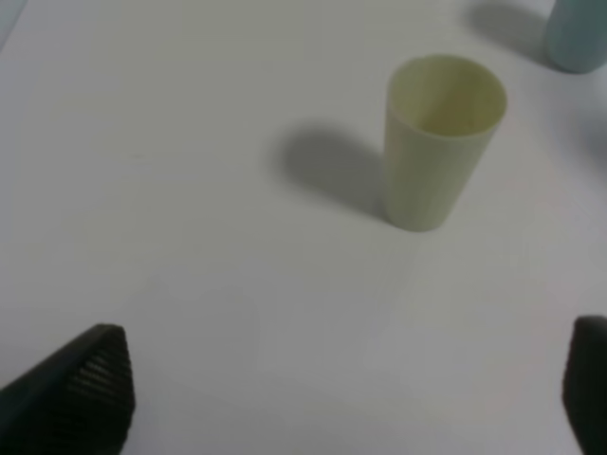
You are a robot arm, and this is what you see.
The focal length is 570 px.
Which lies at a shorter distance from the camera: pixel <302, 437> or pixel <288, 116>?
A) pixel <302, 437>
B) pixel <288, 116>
A
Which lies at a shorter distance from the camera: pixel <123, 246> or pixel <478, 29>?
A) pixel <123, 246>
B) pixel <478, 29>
A
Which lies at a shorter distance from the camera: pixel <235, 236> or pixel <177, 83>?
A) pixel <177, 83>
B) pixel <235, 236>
B
